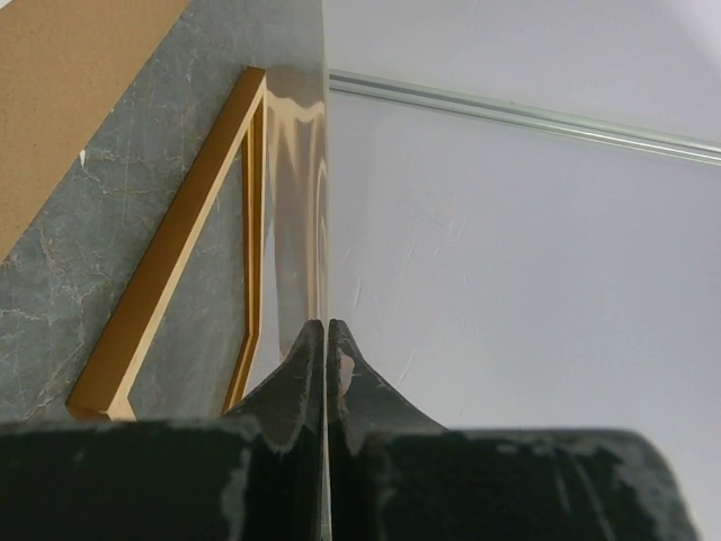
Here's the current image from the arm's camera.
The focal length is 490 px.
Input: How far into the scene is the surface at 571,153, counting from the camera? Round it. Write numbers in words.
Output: Eighty-nine centimetres.
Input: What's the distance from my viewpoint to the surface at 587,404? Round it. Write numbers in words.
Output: Eighty-four centimetres.
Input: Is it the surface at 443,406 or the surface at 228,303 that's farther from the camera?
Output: The surface at 443,406.
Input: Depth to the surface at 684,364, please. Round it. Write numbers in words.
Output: Eighty-six centimetres.
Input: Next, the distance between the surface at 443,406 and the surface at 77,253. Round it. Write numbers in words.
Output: Seventy centimetres.
